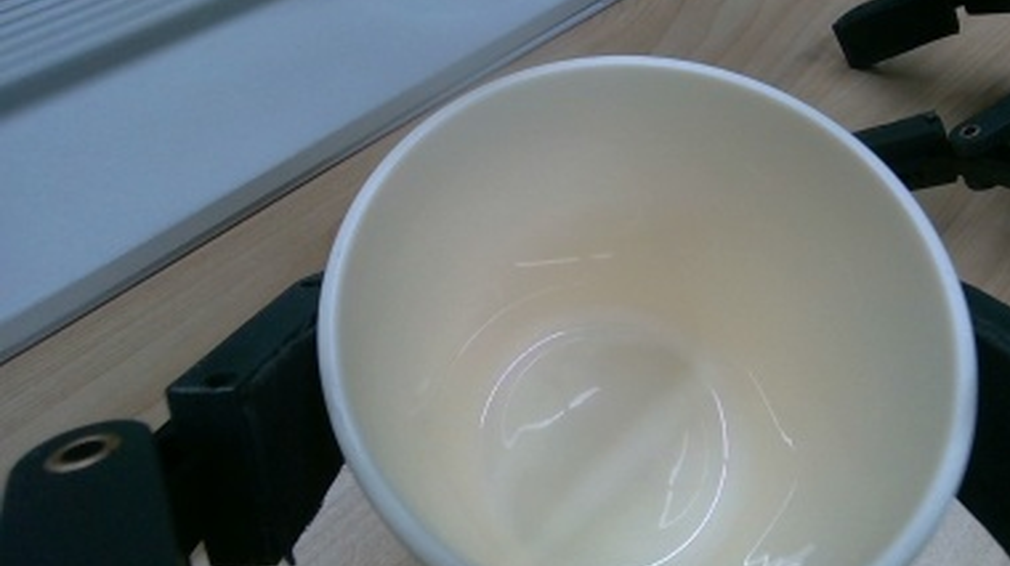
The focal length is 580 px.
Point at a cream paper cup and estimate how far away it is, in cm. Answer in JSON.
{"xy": [639, 325], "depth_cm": 12.1}
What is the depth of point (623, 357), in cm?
11.8
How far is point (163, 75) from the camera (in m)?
0.208
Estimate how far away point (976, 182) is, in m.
0.168
